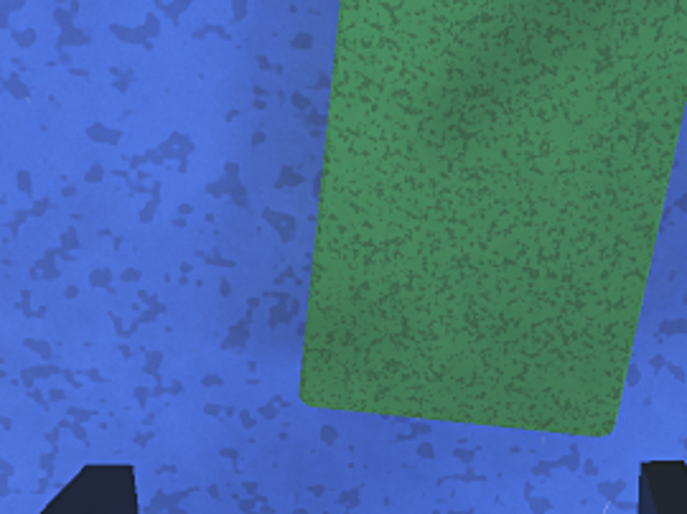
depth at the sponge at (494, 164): 7 in
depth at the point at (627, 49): 6 in
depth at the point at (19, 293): 9 in
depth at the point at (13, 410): 9 in
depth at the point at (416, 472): 9 in
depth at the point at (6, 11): 8 in
